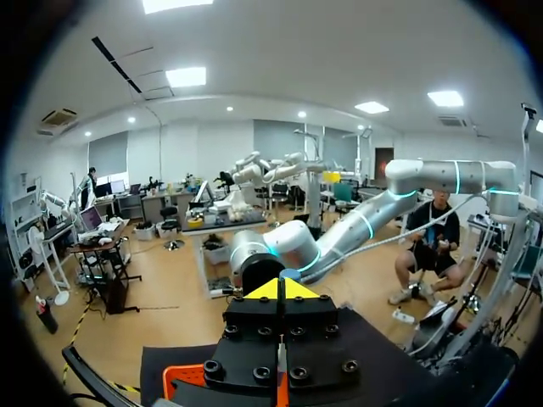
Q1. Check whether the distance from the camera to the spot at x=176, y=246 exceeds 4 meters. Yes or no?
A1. no

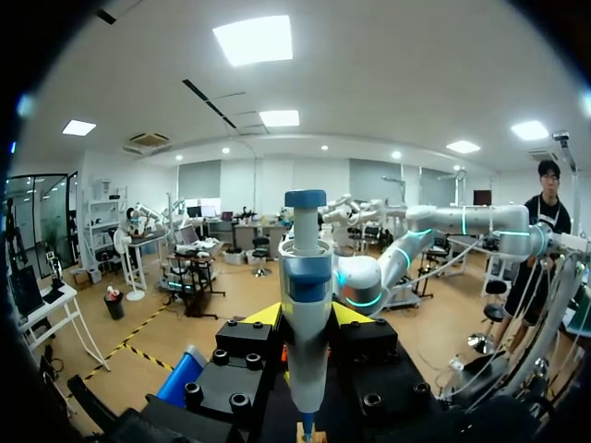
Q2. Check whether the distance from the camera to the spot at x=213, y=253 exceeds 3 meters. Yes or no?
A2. no

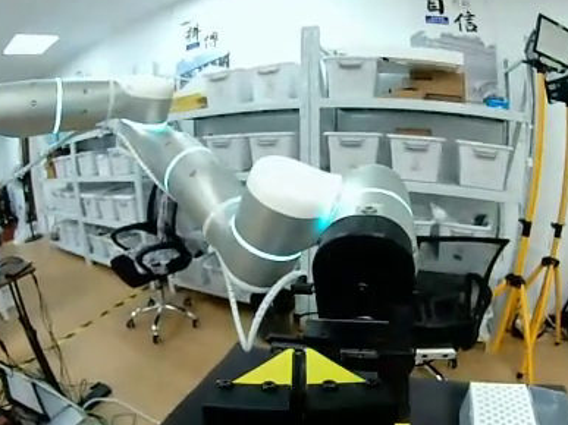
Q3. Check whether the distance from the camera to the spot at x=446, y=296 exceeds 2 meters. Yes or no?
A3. no

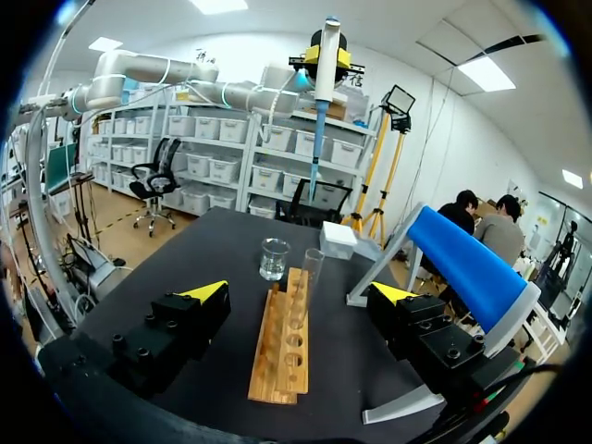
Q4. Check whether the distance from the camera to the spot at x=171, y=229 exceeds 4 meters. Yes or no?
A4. no

